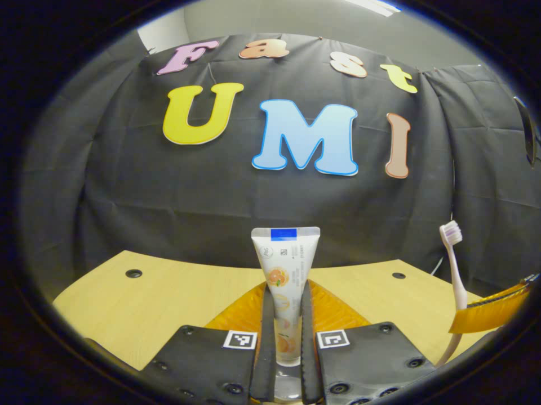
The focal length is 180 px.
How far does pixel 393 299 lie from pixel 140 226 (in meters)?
1.00

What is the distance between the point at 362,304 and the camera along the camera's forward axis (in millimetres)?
377

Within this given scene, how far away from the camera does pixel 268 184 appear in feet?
2.05

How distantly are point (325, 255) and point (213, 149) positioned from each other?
633 millimetres

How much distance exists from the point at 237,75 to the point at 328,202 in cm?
69.2

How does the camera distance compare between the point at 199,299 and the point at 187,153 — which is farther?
the point at 187,153

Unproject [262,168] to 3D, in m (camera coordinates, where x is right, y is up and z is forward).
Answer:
(-0.028, 0.135, 0.619)

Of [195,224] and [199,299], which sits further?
[195,224]

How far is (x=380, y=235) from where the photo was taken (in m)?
0.65

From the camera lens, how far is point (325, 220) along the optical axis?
64.6 cm

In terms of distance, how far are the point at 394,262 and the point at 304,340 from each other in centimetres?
80.1

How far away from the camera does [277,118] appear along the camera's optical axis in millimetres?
587

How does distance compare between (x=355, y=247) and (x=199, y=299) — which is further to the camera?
(x=355, y=247)

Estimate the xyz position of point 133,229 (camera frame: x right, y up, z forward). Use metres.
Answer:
(-0.636, -0.130, 0.642)

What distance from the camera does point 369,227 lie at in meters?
0.65

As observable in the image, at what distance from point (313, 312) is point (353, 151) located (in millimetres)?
653

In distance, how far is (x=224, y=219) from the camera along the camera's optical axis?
0.64 metres

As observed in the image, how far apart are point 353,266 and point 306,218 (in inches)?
11.60

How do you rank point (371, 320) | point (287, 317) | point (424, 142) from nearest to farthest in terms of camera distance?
point (287, 317)
point (371, 320)
point (424, 142)

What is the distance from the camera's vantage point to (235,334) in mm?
62

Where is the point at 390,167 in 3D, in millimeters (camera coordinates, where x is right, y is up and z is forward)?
(468, 162, 586)

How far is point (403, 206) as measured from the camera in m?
0.61

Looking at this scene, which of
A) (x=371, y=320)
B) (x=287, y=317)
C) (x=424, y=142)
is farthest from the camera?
(x=424, y=142)
